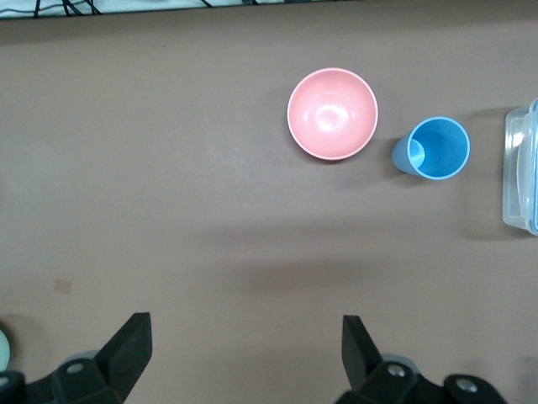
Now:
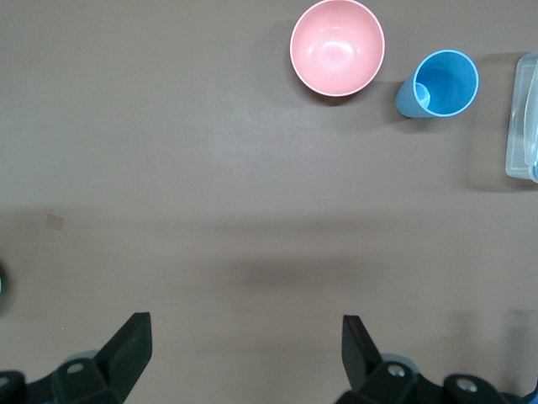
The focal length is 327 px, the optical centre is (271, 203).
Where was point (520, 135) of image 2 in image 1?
[514, 185]
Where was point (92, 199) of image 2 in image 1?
[100, 262]
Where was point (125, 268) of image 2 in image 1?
hidden
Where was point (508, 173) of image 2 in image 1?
[505, 222]
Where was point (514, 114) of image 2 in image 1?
[506, 165]
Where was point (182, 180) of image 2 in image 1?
[187, 241]
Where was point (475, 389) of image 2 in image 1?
on the gripper
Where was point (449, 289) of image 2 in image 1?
[455, 337]
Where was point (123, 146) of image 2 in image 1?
[129, 209]
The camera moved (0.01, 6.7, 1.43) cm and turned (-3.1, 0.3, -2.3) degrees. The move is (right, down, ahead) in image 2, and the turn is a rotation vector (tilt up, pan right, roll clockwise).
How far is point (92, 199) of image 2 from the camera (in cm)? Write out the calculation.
Same point in image 1: (100, 262)
Lens distortion: small
Without the rotation = (100, 262) rotated by (3.1, -0.3, 2.3) degrees = (97, 237)
Shift in y = 237 - 199 = 38 px
Pixels from centre = 237 - 203 = 34 px
Depth = (focal length * move down - pixels from centre * move ahead) / shift = (327 * 6.7 - 34 * 1.43) / 38 = (2190.9 - 48.62) / 38 = 2142.28 / 38 = 56.4 cm
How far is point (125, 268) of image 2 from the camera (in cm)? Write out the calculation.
Same point in image 1: hidden, so can't triangulate
Depth ~ 56.7 cm
